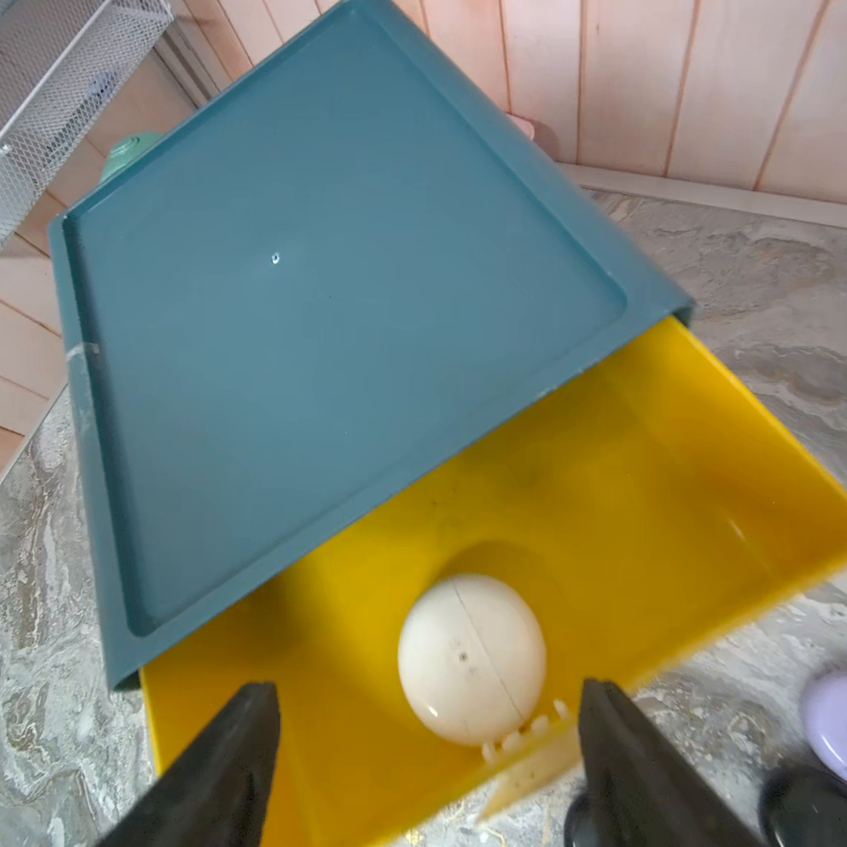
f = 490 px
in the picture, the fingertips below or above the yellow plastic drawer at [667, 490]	below
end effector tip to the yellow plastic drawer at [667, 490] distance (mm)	103
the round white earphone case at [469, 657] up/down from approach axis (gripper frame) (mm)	down: 29
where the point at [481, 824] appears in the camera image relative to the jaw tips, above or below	below
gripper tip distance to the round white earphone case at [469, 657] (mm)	46
